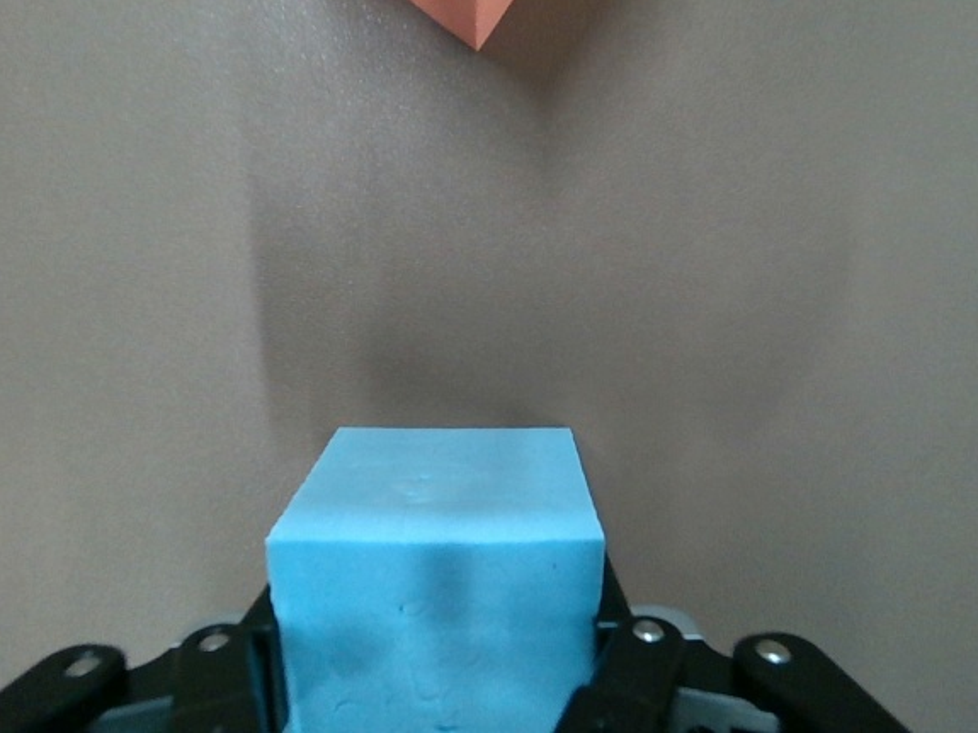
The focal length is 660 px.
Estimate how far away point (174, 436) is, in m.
0.17
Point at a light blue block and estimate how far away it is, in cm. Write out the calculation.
Position in the image: (437, 555)
Edges: (271, 580), (601, 580)
Apparent span = 601 - 271 = 330 px
Physical span ≈ 5.8 cm
Distance from the camera = focal length × physical span / apparent span = 660 × 5.8 / 330 = 11.6 cm
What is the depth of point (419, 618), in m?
0.12
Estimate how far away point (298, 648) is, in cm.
11.6
